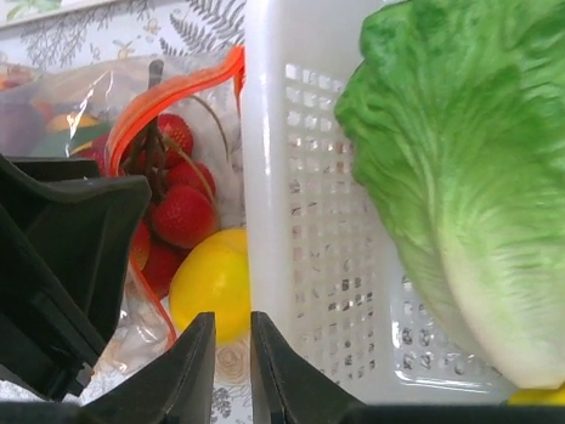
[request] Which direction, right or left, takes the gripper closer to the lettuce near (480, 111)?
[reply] right
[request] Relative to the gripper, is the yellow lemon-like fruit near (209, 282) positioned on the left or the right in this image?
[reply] left
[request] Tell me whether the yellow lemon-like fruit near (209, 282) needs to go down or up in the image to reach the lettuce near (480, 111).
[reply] up
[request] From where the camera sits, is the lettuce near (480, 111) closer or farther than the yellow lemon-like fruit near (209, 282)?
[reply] closer
